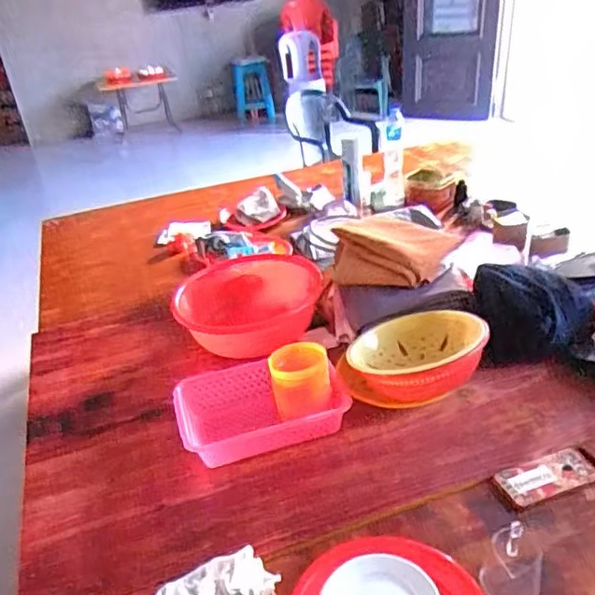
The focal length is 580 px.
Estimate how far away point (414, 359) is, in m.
1.071
